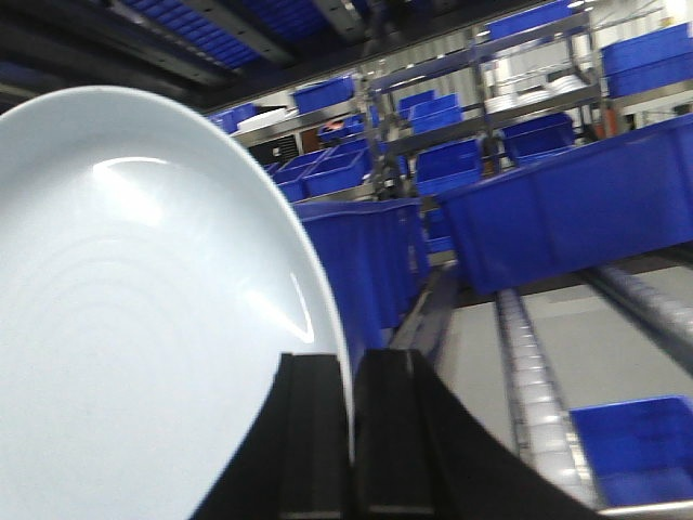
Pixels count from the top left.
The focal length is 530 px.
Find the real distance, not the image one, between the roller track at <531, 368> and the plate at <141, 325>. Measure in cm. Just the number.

39.9

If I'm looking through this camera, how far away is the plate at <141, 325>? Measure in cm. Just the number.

16.5

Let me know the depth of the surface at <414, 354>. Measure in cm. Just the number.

11.2

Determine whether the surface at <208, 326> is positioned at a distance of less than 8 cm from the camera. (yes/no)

no

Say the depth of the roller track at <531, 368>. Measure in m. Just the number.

0.481

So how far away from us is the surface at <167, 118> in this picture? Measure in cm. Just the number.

16.6

